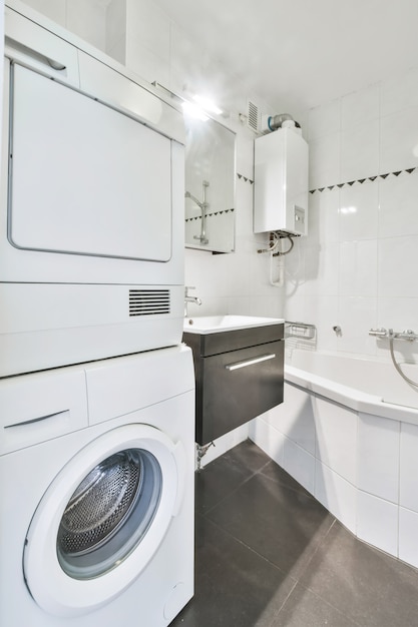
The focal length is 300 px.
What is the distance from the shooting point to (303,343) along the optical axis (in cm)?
248

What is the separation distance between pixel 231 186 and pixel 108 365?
5.15 feet

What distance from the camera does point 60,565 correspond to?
2.28ft

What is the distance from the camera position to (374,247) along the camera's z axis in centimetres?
213

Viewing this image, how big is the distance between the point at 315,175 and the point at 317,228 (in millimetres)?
418

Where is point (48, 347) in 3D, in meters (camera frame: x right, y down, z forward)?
(-0.38, 0.08, 0.71)

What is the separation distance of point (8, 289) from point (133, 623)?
0.95 meters

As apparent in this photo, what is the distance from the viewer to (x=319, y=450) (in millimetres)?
1548

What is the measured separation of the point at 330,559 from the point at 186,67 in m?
2.54

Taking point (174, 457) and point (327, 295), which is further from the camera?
point (327, 295)

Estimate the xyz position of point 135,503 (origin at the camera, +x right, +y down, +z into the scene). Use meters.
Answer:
(-0.22, 0.58, 0.92)

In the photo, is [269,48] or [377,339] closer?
[269,48]

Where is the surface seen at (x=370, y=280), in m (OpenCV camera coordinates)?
(1.16, -0.23, 2.16)

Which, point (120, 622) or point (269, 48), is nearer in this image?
point (120, 622)

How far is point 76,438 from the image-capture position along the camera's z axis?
69cm

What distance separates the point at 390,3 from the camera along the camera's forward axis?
1.51 meters

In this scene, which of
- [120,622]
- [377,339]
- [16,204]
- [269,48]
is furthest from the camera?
[377,339]

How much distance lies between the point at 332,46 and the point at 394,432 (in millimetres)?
2155

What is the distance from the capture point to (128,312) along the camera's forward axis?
86cm

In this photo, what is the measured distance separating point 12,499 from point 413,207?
96.6 inches

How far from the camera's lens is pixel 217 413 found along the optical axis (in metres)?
1.20

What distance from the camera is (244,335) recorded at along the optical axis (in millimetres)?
1309

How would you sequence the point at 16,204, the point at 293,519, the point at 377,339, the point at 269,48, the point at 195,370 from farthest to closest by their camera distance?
the point at 377,339, the point at 269,48, the point at 293,519, the point at 195,370, the point at 16,204
